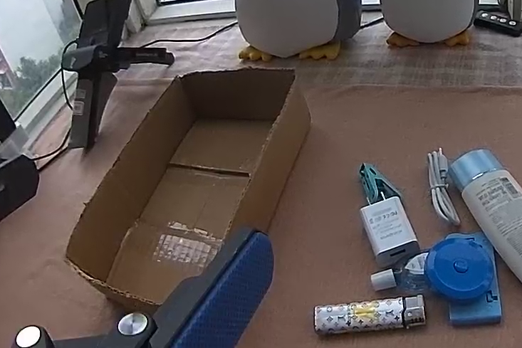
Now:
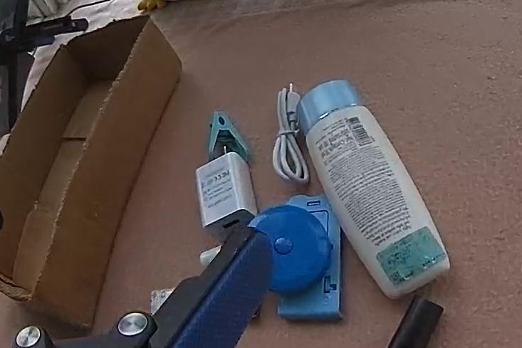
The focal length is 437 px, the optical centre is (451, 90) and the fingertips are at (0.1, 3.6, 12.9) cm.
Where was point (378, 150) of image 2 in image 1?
out of view
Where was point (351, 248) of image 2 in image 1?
[507, 269]
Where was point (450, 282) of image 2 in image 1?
out of view
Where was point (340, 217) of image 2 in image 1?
[500, 247]
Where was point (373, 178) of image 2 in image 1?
out of view
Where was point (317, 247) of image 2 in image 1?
[484, 268]
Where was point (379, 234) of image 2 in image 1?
out of view
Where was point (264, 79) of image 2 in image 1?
[398, 141]
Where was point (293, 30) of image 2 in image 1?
[417, 105]
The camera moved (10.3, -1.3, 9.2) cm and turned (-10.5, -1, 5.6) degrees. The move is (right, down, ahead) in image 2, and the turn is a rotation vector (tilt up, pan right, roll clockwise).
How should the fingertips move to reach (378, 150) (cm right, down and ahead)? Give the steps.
Match in image 1: out of view, so can't triangulate
Depth ≈ 23.2 cm
Right of the camera ≈ -4.0 cm
Down from the camera ≈ 3.3 cm
Offset = (right, down, depth) − fingertips = (-4.0, 3.3, 23.2) − (0.1, 3.6, 12.9) = (-4.1, -0.3, 10.3) cm
If I closed now, would that point be between the fingertips? no
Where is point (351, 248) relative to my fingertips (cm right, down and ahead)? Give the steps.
Match in image 1: (507, 269)
Lens distortion: noticeable, but triangulation still works here
With the camera's turn undone = (507, 269) rotated by (10.5, 1, -5.6) degrees = (524, 175)
Disparity in x = 524 − 351 = 173 px
Pixels from centre = 524 − 451 = 73 px
Depth = (focal length × move right − pixels from centre × move ahead) ÷ disparity = (437 × 10.3 − 73 × 9.2) ÷ 173 = (4501.1 − 671.6) ÷ 173 = 3829.5 ÷ 173 = 22.1 cm
Right of the camera ≈ -5.4 cm
Down from the camera ≈ 8.5 cm
Offset = (right, down, depth) − fingertips = (-5.4, 8.5, 22.1) − (0.1, 3.6, 12.9) = (-5.5, 4.9, 9.2) cm
If I closed now, would that point be between the fingertips? no
